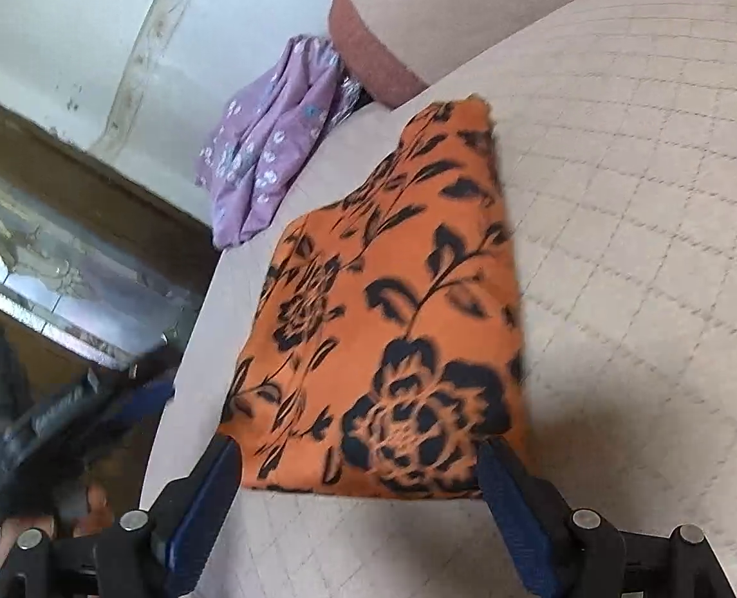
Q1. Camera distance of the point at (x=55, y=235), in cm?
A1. ~92.7 cm

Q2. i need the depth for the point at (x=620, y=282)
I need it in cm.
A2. ~15.9 cm

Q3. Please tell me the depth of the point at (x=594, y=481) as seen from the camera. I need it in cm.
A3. ~12.2 cm

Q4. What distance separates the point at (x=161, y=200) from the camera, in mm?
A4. ~1137 mm

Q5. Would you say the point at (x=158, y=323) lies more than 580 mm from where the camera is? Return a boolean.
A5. true

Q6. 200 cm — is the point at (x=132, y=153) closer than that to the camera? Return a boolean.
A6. true

